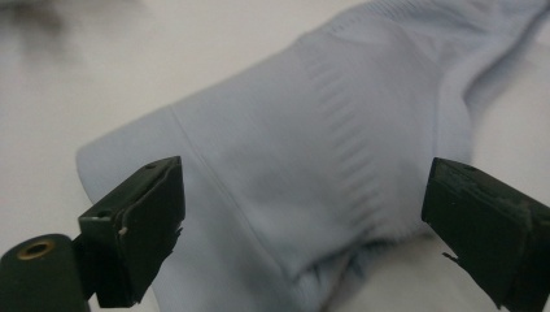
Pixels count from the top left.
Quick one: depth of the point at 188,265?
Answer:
14.1 cm.
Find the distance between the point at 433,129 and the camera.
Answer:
17.1 cm.
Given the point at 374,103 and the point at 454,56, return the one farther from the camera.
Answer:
The point at 454,56.
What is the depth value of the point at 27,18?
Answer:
31.0 cm.
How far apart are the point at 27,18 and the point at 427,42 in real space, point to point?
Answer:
40.7 cm.
